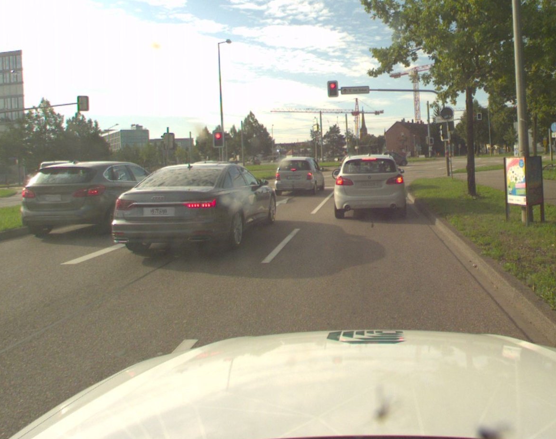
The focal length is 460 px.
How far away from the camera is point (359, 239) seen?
852 centimetres

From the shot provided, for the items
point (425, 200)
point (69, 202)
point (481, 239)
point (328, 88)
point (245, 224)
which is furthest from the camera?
point (328, 88)

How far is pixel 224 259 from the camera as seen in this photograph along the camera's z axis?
7447mm

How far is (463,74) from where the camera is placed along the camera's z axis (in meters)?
11.9

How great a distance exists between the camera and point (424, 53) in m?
9.40

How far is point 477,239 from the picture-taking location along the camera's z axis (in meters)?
6.85

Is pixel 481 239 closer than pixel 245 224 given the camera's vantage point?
Yes

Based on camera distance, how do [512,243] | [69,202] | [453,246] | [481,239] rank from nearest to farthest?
[512,243] → [481,239] → [453,246] → [69,202]

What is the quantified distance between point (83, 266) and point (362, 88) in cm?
2310

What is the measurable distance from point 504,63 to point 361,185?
4.85 m

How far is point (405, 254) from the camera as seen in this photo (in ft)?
22.9

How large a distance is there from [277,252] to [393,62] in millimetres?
8672

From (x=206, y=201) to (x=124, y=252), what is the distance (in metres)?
1.41

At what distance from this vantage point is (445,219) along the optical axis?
933 cm

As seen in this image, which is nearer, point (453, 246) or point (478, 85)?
point (453, 246)

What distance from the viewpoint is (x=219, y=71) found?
32350 mm

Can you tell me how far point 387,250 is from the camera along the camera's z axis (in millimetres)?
7360

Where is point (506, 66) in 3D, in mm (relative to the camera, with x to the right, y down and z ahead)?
(5766, -3750, 10516)

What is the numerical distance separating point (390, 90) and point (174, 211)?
75.2ft

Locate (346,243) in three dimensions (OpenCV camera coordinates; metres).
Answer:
(1.25, 0.40, 8.14)

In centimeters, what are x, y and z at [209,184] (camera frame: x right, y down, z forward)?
(-101, -57, 760)

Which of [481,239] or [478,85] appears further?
[478,85]

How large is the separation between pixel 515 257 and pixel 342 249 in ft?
9.56
